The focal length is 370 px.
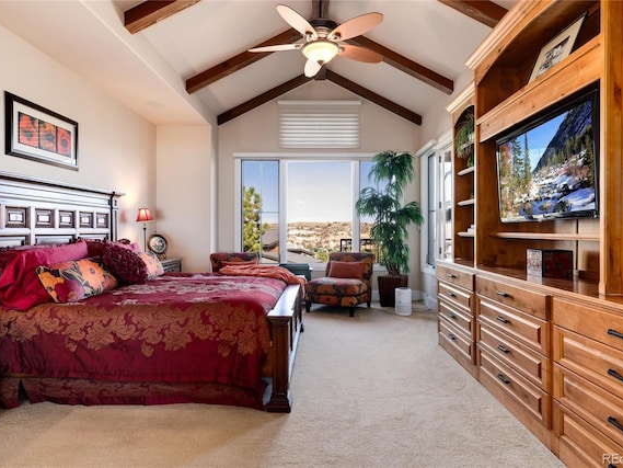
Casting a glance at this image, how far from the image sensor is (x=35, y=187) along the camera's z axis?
316 cm

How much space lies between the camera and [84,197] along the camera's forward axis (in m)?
3.85

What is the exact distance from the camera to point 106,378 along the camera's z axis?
240 centimetres

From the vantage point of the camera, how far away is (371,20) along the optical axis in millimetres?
2786

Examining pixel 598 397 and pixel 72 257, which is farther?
pixel 72 257

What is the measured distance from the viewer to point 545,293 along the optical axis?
1936mm

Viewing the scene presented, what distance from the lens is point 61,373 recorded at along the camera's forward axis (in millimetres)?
2413

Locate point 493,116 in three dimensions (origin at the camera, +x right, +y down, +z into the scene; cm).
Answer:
(141, -90, 282)

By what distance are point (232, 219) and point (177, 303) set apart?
3815 mm

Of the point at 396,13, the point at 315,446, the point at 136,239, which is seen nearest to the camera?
the point at 315,446

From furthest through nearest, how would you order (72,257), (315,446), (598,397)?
(72,257), (315,446), (598,397)

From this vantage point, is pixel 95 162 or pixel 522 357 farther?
pixel 95 162

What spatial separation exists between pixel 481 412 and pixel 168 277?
2940 millimetres

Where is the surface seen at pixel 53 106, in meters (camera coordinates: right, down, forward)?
(-2.38, -1.17, 3.50)

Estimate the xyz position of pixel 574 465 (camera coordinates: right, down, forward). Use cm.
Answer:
(123, 108, 170)

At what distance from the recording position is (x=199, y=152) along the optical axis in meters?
5.67

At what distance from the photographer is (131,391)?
242 centimetres

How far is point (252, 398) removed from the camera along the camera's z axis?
7.75ft

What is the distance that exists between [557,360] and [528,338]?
0.78 feet

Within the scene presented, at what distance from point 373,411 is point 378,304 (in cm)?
347

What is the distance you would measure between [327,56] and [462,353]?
8.88 feet

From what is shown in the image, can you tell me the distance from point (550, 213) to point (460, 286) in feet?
3.07

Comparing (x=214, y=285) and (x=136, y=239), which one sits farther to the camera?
(x=136, y=239)
